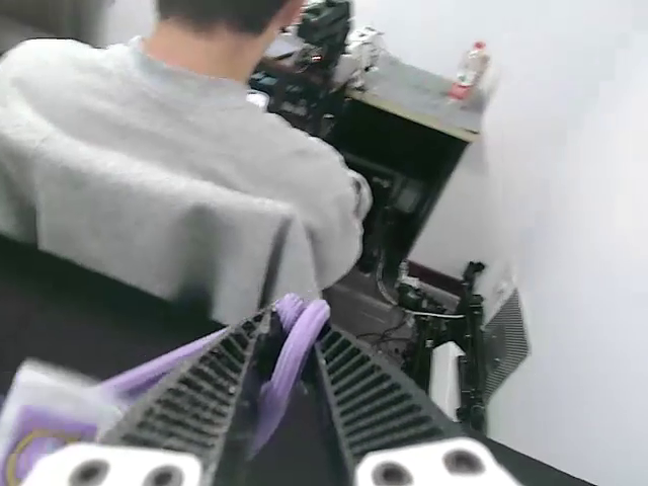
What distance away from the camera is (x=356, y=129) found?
178.0 cm

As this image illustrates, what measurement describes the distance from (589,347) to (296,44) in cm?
92.8

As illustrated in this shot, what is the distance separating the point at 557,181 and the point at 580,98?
27.8 cm

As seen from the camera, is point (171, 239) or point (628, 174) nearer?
point (171, 239)

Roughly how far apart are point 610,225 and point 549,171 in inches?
22.82

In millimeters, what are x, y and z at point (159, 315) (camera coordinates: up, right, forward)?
(-85, -172, 500)

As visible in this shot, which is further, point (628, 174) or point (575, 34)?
point (575, 34)

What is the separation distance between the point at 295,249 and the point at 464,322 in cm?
118.1

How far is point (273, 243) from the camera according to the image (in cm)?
48.3

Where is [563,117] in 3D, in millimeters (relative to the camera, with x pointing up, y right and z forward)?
(386, 792, 1477)

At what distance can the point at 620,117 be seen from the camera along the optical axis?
3.817ft

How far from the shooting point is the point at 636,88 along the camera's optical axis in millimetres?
1135

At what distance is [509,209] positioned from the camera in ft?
5.496

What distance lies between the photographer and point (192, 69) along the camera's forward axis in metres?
0.485

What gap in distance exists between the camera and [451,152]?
1.685 meters

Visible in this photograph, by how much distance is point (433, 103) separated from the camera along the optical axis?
1497mm

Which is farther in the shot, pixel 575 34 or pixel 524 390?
pixel 575 34
